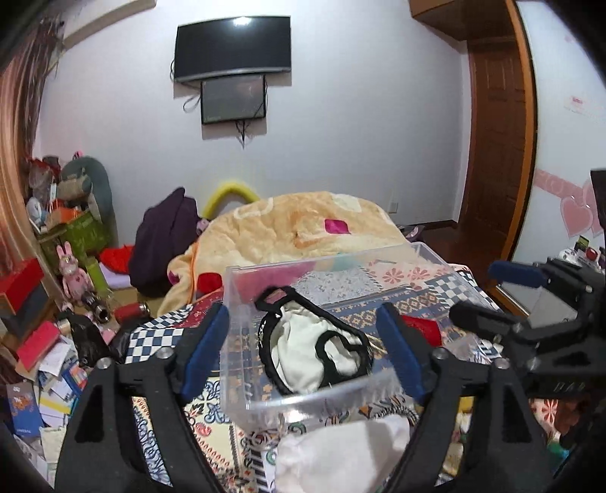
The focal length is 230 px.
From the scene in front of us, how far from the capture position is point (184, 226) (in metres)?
0.744

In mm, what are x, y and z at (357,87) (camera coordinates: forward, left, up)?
(1324, -373, 1099)

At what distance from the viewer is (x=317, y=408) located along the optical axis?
143 mm

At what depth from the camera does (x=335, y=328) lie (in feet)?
0.783

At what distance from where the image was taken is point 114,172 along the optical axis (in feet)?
3.716

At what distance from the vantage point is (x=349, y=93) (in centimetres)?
133.5

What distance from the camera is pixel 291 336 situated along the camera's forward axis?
0.234 meters

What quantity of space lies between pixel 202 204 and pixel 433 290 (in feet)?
4.842

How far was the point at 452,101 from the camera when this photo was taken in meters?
1.510

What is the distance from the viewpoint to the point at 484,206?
1.640 metres

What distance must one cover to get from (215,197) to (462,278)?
1.453 meters

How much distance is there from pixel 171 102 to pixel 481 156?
2.507 m

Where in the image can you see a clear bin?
[341, 262]

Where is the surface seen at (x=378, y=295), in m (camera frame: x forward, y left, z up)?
(0.306, -0.103, -0.071)

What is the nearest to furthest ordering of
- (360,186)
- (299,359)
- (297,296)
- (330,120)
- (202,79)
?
(299,359), (297,296), (202,79), (330,120), (360,186)

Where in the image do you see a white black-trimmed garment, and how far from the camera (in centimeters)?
(310,352), 21.1 centimeters

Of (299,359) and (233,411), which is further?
(299,359)

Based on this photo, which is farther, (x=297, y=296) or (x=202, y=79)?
(x=202, y=79)

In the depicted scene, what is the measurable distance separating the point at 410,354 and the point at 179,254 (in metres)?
0.737
